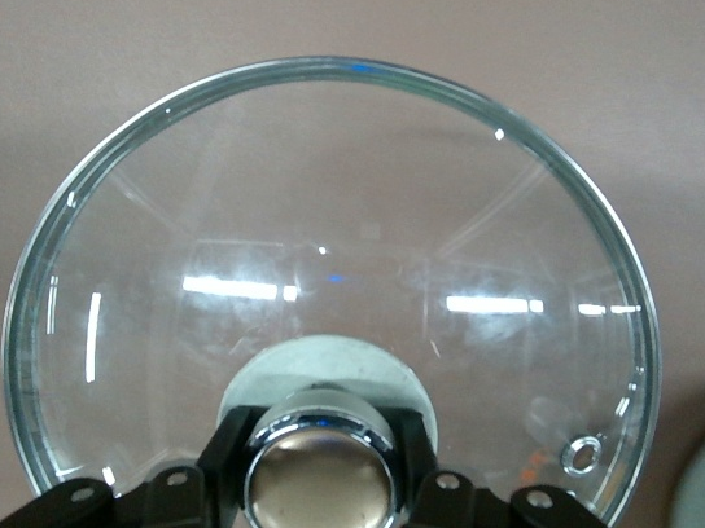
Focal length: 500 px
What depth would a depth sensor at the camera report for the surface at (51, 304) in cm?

Its depth is about 19.4 cm.

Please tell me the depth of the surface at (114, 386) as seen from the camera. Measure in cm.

Its depth is about 22.1 cm.

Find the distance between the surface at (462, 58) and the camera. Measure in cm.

It's 33.2 cm away.

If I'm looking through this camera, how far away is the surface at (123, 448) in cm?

It's 22.3 cm away.

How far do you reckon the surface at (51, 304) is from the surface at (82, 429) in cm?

About 5.6 cm.

